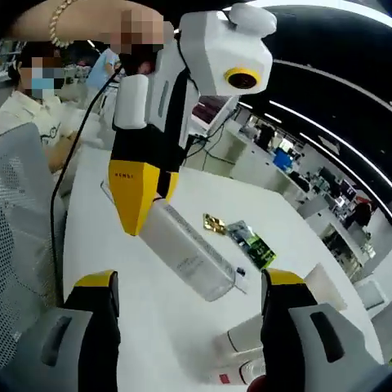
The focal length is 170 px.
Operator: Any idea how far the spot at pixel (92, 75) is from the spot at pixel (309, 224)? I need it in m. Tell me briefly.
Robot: That's roughly 3.12 meters.
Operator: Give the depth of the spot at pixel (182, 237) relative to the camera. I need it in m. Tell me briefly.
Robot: Around 0.11 meters.
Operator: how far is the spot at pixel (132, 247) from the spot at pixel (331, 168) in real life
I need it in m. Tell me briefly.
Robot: It's about 6.29 meters.
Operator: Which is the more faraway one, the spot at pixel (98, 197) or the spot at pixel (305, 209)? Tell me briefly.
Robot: It would be the spot at pixel (305, 209).
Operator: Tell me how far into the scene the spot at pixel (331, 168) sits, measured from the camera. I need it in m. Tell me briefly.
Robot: It's about 4.42 meters away.
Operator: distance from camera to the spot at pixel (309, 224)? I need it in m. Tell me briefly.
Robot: 1.88 meters.
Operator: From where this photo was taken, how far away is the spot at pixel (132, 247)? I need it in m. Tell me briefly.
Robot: Roughly 0.27 meters from the viewpoint.
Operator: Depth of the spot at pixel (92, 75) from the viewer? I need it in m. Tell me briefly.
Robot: Close to 1.27 meters.
